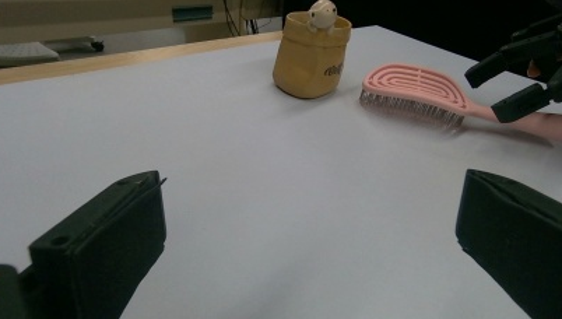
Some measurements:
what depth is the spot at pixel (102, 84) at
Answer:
32.2 centimetres
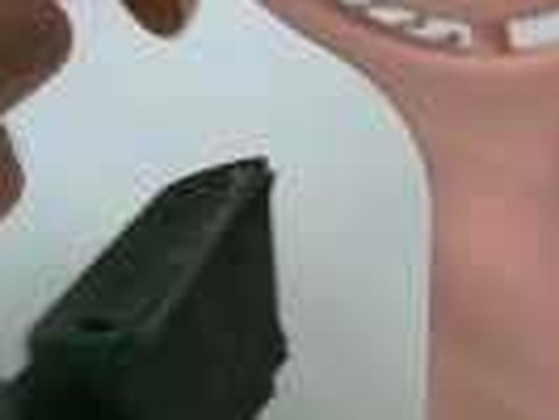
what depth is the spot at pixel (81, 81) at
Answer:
42.9 centimetres
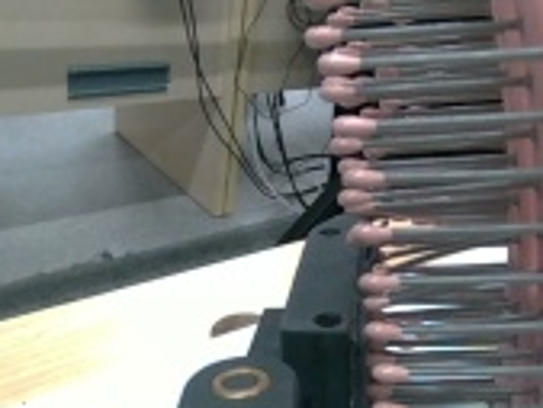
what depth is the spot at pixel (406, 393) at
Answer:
8.8 centimetres
